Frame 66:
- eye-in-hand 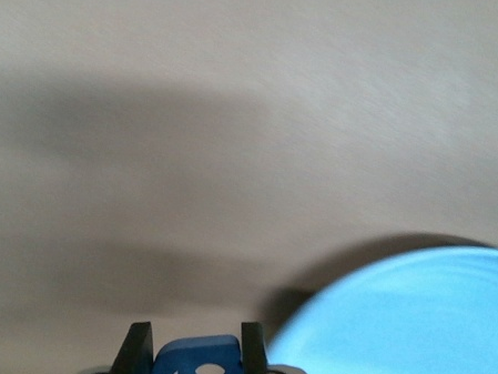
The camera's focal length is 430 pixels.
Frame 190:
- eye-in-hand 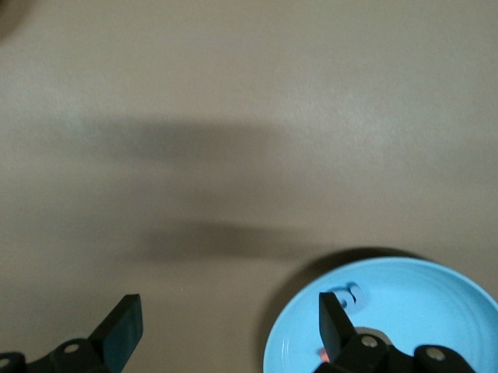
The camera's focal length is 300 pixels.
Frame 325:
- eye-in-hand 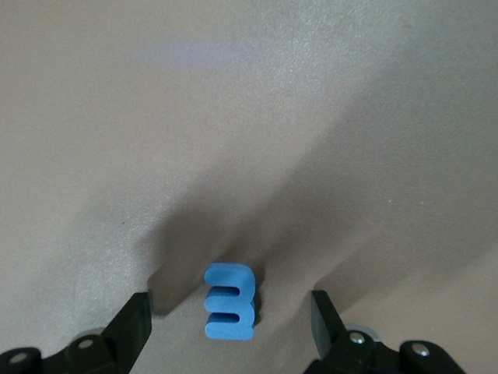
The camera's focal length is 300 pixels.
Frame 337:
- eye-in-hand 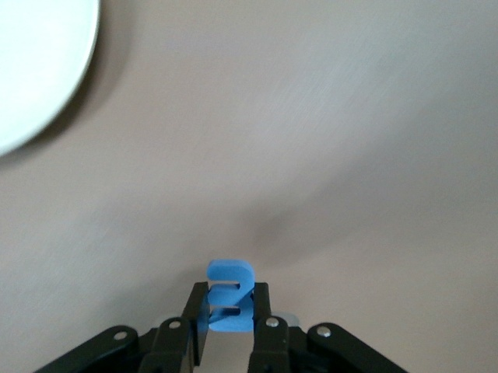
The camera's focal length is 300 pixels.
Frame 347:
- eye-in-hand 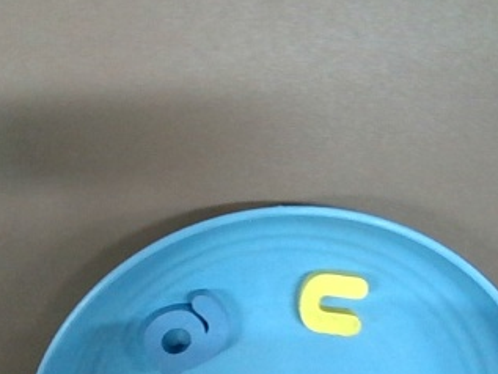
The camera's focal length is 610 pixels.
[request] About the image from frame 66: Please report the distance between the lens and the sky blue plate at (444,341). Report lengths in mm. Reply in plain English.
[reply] I'd estimate 224mm.
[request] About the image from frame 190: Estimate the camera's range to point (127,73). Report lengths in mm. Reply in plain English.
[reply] The depth is 235mm.
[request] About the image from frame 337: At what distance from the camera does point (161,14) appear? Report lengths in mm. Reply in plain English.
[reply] That's 202mm.
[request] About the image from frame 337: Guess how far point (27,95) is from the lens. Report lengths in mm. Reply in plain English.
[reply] 198mm from the camera.
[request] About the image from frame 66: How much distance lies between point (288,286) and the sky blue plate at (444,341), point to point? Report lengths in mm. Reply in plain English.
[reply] The distance is about 85mm.
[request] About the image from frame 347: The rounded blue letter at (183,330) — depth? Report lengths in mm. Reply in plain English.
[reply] Close to 222mm.
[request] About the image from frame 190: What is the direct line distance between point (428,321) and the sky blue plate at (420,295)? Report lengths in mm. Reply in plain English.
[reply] About 26mm.
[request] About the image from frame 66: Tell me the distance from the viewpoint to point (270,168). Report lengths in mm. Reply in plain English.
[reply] Roughly 209mm from the viewpoint.
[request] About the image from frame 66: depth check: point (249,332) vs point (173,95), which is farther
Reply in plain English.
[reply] Point (173,95) sits farther back.
